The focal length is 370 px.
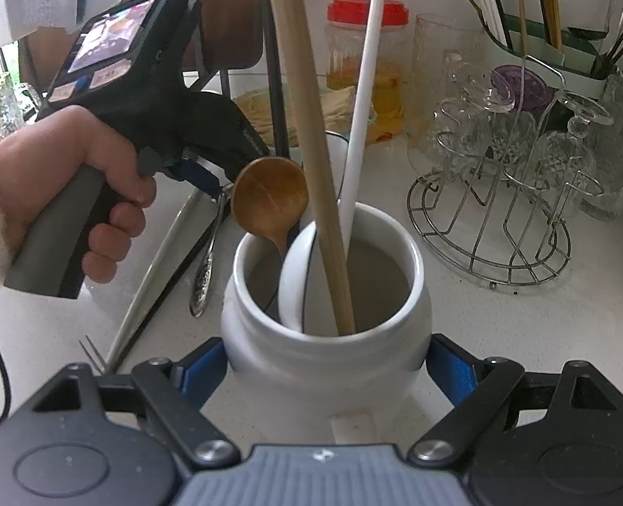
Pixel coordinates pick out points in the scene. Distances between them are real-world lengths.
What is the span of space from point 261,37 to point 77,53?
26.4 centimetres

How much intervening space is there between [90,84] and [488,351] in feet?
0.982

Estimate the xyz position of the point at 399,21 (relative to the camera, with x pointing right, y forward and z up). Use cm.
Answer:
(9.4, 34.0, 25.1)

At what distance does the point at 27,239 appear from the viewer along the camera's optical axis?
13.9 cm

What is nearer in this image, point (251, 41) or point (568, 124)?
point (568, 124)

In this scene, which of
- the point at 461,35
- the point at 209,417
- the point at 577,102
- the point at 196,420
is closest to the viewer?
the point at 196,420

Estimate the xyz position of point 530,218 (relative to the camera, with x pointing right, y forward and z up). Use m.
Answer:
(0.218, 0.324, 0.035)

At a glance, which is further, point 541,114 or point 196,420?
point 541,114

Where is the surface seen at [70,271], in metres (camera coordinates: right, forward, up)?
(-0.120, 0.156, -0.009)

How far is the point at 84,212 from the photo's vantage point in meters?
0.161

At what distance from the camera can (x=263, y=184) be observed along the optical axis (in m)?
0.121

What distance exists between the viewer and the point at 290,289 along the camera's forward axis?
10.6 cm

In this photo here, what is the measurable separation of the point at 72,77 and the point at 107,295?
177 millimetres

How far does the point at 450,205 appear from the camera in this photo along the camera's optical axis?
34.5cm

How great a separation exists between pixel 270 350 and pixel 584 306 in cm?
29.4

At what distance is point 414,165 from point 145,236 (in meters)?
0.290

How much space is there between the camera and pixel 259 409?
12.4 centimetres

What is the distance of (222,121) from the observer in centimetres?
21.7

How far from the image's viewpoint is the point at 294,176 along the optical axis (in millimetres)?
122

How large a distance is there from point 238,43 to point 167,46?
0.834 feet

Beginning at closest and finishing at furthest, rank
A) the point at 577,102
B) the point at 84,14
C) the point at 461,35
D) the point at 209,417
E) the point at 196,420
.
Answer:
the point at 196,420
the point at 209,417
the point at 577,102
the point at 84,14
the point at 461,35

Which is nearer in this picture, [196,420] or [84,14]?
[196,420]

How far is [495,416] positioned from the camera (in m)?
0.067
